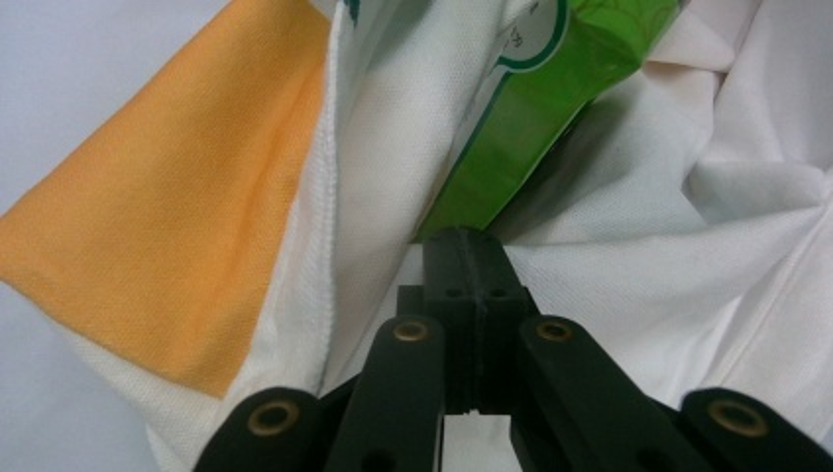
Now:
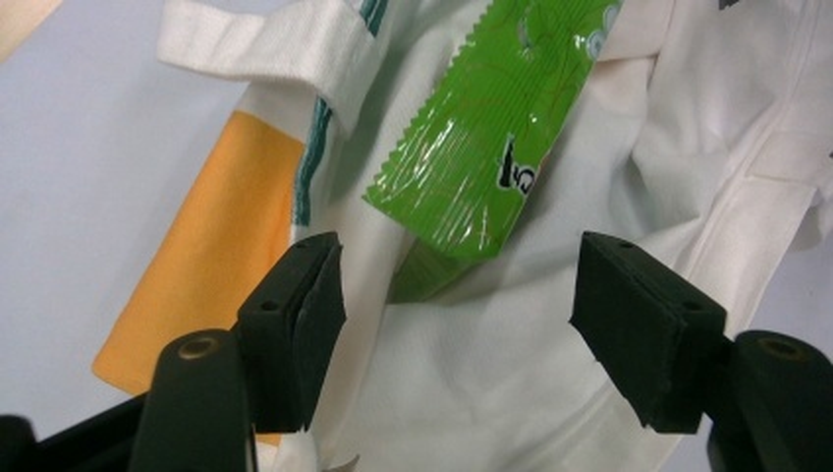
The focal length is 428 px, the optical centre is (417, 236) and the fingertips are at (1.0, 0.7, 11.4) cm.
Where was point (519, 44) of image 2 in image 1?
out of view
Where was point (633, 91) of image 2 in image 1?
[700, 101]
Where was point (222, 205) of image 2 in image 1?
[226, 67]
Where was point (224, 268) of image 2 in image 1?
[208, 148]
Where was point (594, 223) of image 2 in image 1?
[678, 203]
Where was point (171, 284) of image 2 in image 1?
[130, 148]
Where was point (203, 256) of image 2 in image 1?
[183, 124]
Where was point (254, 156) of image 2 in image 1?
[278, 23]
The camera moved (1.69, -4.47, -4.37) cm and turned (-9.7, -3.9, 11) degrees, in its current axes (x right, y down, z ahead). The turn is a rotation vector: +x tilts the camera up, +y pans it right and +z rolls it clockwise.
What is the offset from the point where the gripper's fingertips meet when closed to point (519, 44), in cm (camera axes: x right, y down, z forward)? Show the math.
In image 1: out of view, so can't triangulate
Estimated depth ≈ 13.2 cm
Right of the camera = (x - centre x) · depth / focal length = (519 - 417) · 13.2 / 428 = 3.1 cm
Down from the camera = (y - centre y) · depth / focal length = (44 - 236) · 13.2 / 428 = -5.9 cm
From the fingertips = (right, down, depth) - fingertips = (3.1, -5.9, 13.2) - (1.0, 0.7, 11.4) = (2.1, -6.6, 1.8) cm
Between the fingers? no
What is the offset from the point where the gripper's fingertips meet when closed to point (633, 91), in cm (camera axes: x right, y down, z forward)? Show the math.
In image 1: (700, 101)
Lens distortion: small
Corrected for the turn = (700, 101) rotated by (9.7, 3.9, -11) degrees = (728, -57)
Shift in y = -57 - 91 = -148 px
Pixels from centre = -57 - 236 = -293 px
Depth = (focal length · move down - pixels from centre · move ahead) / shift = (428 · (-4.47) - (-293) · (-4.37)) / (-148) = (-1913.16 - 1280.41) / (-148) = -3193.57 / (-148) = 21.6 cm
Right of the camera = (x - centre x) · depth / focal length = (633 - 417) · 21.6 / 428 = 10.9 cm
Down from the camera = (y - centre y) · depth / focal length = (91 - 236) · 21.6 / 428 = -7.3 cm
From the fingertips = (right, down, depth) - fingertips = (10.9, -7.3, 21.6) - (1.0, 0.7, 11.4) = (9.9, -8.0, 10.2) cm
Between the fingers? no
